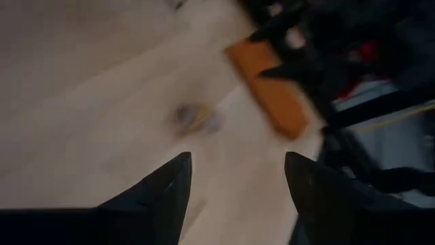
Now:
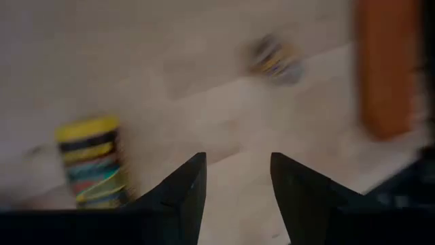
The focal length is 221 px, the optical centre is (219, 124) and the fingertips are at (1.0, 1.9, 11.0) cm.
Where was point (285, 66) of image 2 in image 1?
[206, 119]
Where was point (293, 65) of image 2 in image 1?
[212, 117]
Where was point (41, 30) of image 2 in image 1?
out of view
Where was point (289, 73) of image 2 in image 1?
[213, 123]
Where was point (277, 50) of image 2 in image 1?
[198, 112]
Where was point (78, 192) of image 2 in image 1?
out of view
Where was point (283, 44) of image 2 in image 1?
[200, 106]
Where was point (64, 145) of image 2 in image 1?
out of view
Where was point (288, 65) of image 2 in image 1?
[208, 118]
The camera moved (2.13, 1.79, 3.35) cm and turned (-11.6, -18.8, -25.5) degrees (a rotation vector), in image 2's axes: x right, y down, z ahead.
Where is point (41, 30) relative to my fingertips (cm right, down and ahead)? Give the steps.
Match in image 1: out of view, so can't triangulate
Depth ≈ 19.1 cm
Right of the camera ≈ -15.6 cm
Down from the camera ≈ -8.3 cm
From the fingertips = (right, down, depth) − fingertips = (-15.6, -8.3, 19.1) − (1.0, 1.9, 11.0) = (-16.6, -10.2, 8.1) cm
Is that point where the fingertips would close? no
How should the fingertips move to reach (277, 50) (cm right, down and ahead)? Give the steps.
Match in image 1: (198, 112)
Lens distortion: small
Corrected for the turn = (198, 112) rotated by (11.6, 18.8, 25.5) degrees = (288, 74)
Parallax in y = 74 − 50 = 24 px
Pixels from centre = 74 − 124 = -50 px
Depth = (focal length × move down − pixels from centre × move ahead) ÷ parallax = (221 × 1.79 − (-50) × 3.35) ÷ 24 = (395.59 − (-167.5)) ÷ 24 = 563.09 ÷ 24 = 23.5 cm
Right of the camera = (x − centre x) × depth ÷ focal length = (277 − 219) × 23.5 ÷ 221 = 6.2 cm
Down from the camera = (y − centre y) × depth ÷ focal length = (50 − 124) × 23.5 ÷ 221 = -7.9 cm
From the fingertips = (right, down, depth) − fingertips = (6.2, -7.9, 23.5) − (1.0, 1.9, 11.0) = (5.2, -9.8, 12.5) cm
Is that point where the fingertips would close? no
